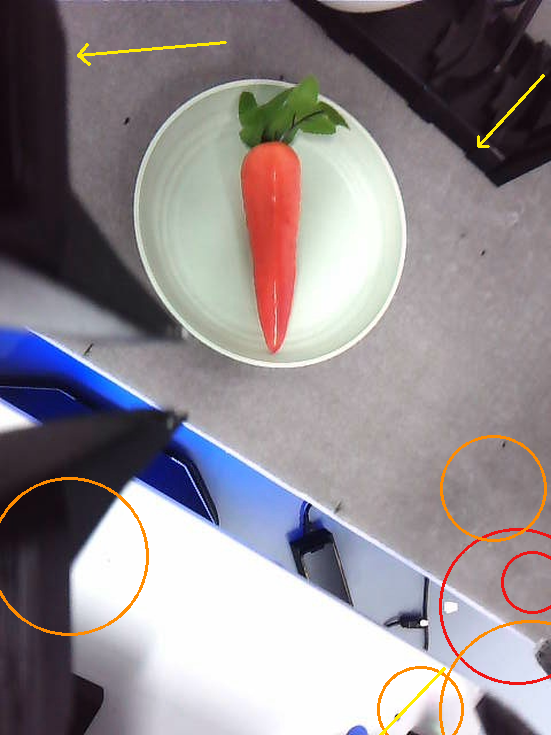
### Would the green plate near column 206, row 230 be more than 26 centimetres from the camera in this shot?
Yes

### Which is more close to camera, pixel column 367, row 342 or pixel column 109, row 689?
Pixel column 109, row 689

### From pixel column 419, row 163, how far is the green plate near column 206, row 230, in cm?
~18.7 centimetres

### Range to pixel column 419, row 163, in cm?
~42.3 centimetres

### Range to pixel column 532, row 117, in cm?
~41.2 centimetres

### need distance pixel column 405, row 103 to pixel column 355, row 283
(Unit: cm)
~15.4 centimetres

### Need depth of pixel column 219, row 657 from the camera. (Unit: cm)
~36.5 centimetres

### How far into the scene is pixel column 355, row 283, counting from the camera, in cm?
~39.8 centimetres

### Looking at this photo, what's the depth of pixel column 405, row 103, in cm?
~41.9 centimetres

